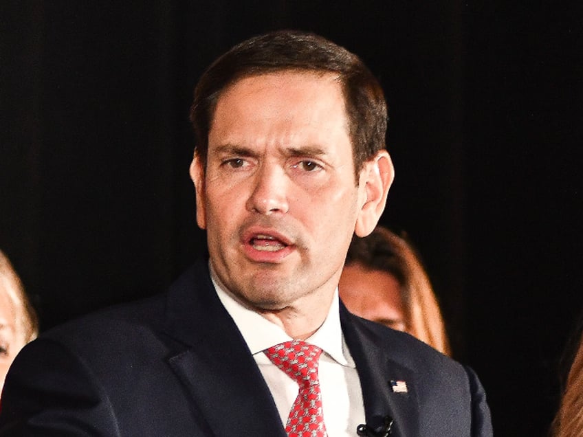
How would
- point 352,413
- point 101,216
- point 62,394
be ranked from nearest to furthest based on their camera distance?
1. point 62,394
2. point 352,413
3. point 101,216

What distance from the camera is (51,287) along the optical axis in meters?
6.43

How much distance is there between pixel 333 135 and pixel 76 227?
1.63 m

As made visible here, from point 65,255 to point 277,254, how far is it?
178cm

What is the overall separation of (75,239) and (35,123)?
16.2 inches

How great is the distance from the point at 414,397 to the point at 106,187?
1.62 meters

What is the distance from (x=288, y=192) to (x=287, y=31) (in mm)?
630

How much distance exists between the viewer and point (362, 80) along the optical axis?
5.47 m

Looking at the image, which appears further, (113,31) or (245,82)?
(113,31)

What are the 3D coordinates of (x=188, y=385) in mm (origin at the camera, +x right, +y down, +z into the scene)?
(-234, 377, 4672)

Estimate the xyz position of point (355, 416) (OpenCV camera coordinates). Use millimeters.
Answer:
(159, 491, 5113)

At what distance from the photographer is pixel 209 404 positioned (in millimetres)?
4629

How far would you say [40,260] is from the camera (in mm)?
6406

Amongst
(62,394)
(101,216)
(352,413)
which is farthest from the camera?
(101,216)

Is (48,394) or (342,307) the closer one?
(48,394)

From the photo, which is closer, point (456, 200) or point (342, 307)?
point (342, 307)

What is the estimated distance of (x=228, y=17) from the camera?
23.9ft

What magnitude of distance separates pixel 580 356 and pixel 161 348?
114 inches

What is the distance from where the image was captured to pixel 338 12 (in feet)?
25.1

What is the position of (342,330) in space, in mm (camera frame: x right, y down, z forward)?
(139, 303, 5598)

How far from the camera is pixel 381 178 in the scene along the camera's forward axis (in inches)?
222

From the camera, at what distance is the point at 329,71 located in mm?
5281

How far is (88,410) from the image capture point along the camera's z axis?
4.32 meters
